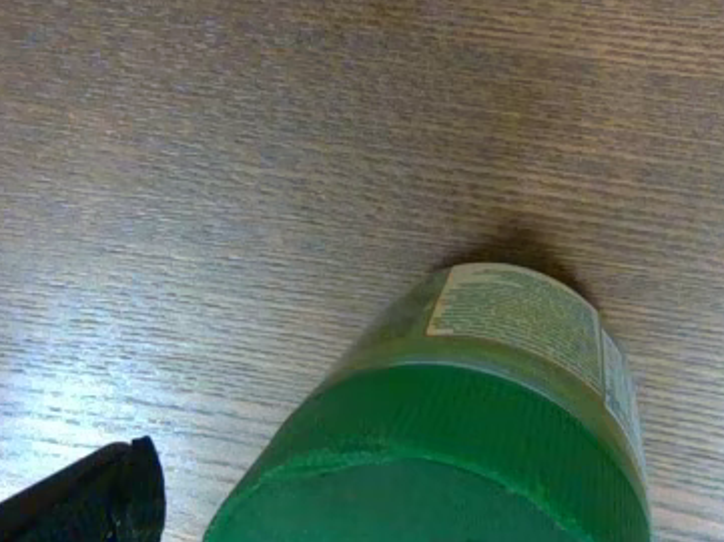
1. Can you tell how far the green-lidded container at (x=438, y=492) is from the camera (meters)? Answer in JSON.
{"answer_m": 0.080}
